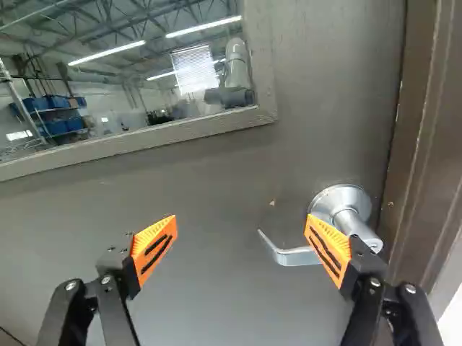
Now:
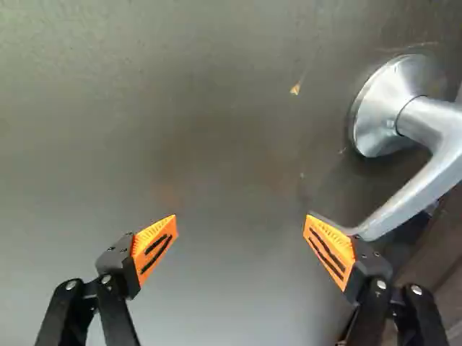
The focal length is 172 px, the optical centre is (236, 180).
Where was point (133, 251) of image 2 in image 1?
on the gripper
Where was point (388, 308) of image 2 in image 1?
on the gripper
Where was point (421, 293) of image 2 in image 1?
on the gripper
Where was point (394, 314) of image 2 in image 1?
on the gripper
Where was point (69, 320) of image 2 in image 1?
on the gripper
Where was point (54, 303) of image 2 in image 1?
on the gripper
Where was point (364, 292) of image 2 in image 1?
on the gripper
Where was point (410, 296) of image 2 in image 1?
on the gripper
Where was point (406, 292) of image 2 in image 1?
on the gripper
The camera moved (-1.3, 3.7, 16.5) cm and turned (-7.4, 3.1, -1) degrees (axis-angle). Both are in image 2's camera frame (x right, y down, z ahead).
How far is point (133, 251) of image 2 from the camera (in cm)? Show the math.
Match in image 1: it moves with the camera, so can't triangulate
Depth by eye ≈ 12.3 cm
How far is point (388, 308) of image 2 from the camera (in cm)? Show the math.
Match in image 1: it moves with the camera, so can't triangulate
Depth by eye ≈ 9.4 cm
